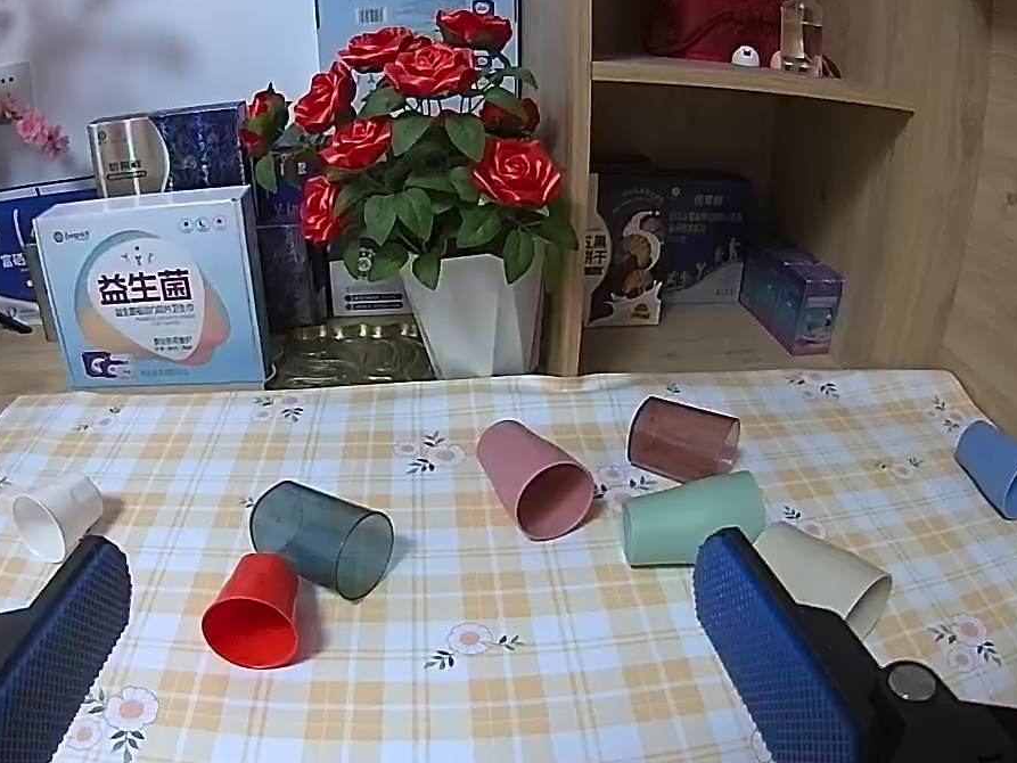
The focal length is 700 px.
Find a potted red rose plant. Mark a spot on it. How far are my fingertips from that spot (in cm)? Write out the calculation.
Where the fingertips would meet: pixel (406, 518), depth ≈ 13.1 cm
Potted red rose plant: pixel (445, 182), depth ≈ 63.4 cm
Ahead = object depth − fingertip depth = 63.4 − 13.1 = 50.3 cm
Right of the fingertips ≈ 3.6 cm
Down from the fingertips ≈ -17.5 cm
Distance = √(ahead² + right² + down²) = √(50.3² + 3.6² + (-17.5)²) = 53.4 cm
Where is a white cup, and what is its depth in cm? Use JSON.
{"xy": [57, 516], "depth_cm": 51.7}
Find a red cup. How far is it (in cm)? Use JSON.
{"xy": [252, 610], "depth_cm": 46.3}
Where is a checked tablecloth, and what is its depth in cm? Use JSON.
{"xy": [468, 730], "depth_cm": 39.1}
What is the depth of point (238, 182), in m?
0.876
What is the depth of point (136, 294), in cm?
81.6
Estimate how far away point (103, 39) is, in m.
0.955
